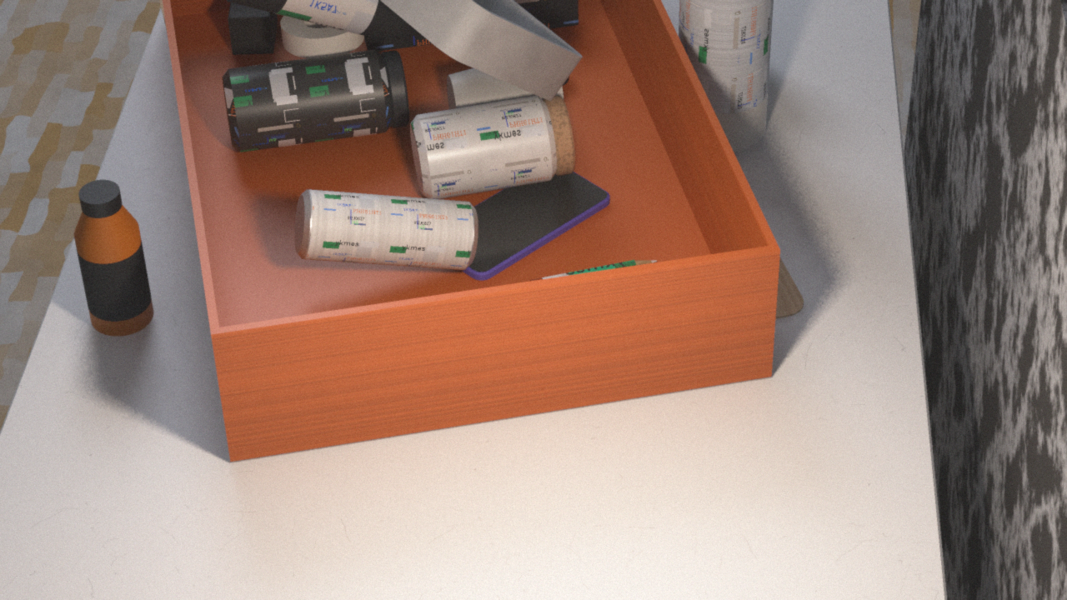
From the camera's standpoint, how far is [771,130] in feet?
6.029

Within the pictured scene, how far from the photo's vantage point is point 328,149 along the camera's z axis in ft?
5.974

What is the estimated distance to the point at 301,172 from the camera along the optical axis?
179.6 centimetres

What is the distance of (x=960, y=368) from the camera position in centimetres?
178.9

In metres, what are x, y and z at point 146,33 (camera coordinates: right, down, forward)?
(-0.610, -0.420, 3.408)

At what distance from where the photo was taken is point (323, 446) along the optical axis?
60.94 inches

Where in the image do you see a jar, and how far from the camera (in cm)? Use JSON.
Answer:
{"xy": [492, 146], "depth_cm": 171.4}

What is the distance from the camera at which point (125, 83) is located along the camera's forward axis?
10.833 feet

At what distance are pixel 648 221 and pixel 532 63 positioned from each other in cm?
16.4

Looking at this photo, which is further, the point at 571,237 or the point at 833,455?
the point at 571,237

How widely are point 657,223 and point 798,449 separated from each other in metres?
0.272

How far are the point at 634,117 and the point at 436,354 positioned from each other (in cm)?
41.5

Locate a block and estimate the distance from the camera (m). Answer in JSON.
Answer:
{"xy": [252, 30], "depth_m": 1.917}

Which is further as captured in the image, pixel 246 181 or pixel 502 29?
pixel 246 181

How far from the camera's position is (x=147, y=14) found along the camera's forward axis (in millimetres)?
3451

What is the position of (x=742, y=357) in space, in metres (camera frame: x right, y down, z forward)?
(0.152, 0.042, 1.578)

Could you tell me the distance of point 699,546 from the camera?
1.470 meters

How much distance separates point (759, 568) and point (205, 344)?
18.34 inches

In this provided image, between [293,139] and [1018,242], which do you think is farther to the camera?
[293,139]
